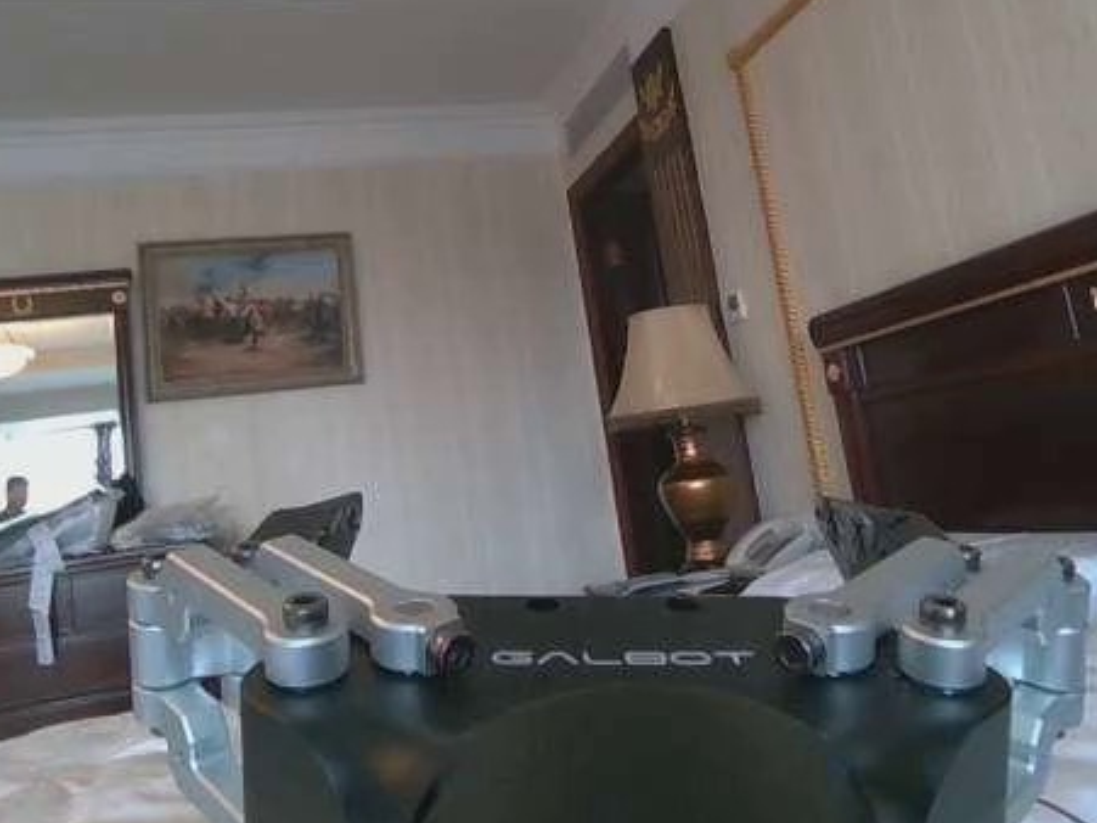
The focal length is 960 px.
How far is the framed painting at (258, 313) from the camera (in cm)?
360.9
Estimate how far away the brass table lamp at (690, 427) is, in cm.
268.9
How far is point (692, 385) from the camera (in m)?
2.601
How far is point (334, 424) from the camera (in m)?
3.727
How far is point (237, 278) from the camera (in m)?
3.740
